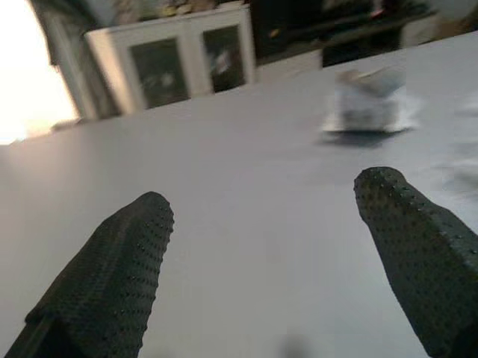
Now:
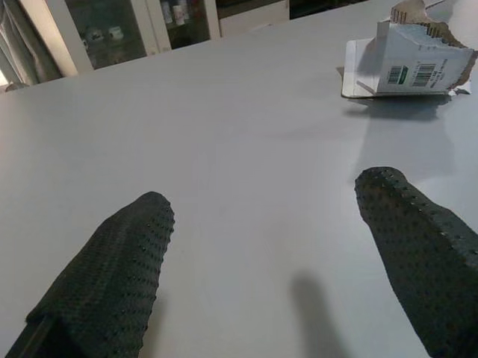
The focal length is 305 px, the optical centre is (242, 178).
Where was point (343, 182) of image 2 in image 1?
[300, 184]
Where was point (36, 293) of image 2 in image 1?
hidden
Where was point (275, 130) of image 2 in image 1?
[267, 152]
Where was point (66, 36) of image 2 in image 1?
[128, 82]
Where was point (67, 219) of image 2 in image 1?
[125, 199]
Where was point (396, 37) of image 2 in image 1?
[346, 91]
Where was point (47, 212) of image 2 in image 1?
[114, 195]
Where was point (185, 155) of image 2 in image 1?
[203, 166]
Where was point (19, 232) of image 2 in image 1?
[98, 204]
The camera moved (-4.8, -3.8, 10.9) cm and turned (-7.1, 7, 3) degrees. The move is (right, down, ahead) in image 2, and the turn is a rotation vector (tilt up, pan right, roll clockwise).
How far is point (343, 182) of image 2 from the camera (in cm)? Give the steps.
In image 1: (300, 184)
Lens distortion: small
With the camera's turn undone = (300, 184) rotated by (7.1, -7, -3) degrees = (262, 144)
Disparity in x = 262 - 343 = -81 px
Pixels from centre = 262 - 242 = 20 px
Depth = (focal length * move right - pixels from centre * move ahead) / disparity = (305 * (-4.8) - 20 * 10.9) / (-81) = (-1464 - 218) / (-81) = -1682 / (-81) = 20.8 cm
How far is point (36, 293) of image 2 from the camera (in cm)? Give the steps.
In image 1: hidden, so can't triangulate
Estimated depth: about 15.9 cm
